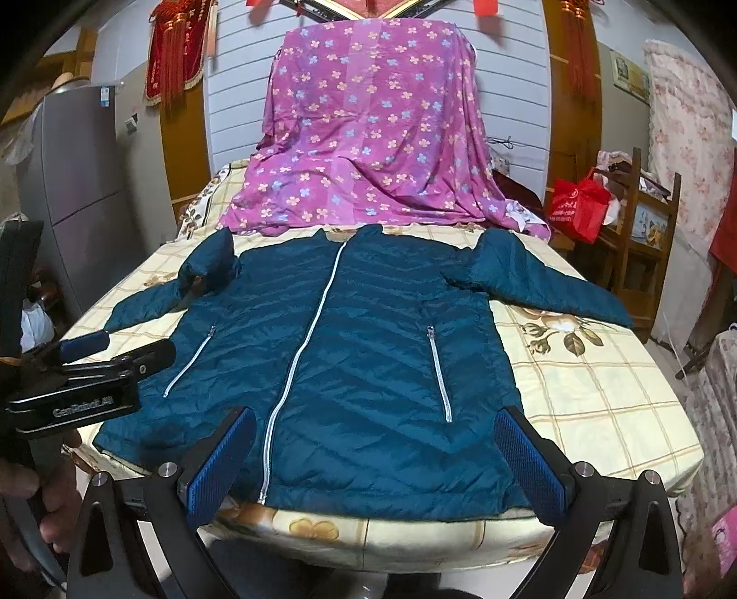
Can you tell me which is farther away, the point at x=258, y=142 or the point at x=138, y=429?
the point at x=258, y=142
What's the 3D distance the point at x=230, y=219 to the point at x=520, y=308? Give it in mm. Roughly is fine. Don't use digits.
one thousand eight millimetres
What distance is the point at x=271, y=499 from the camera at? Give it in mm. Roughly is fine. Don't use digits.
two hundred twenty-one millimetres
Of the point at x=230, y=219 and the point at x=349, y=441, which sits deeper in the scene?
the point at x=230, y=219
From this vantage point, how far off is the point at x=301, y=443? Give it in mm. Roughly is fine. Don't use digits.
two hundred forty-eight millimetres
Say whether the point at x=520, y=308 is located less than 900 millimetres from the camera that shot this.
yes
